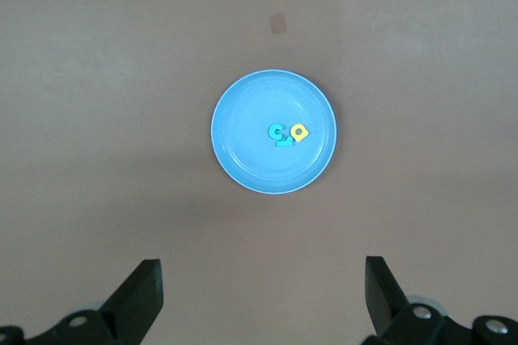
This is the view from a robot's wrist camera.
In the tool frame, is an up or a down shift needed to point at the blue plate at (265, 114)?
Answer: up
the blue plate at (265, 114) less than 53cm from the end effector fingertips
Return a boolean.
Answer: true
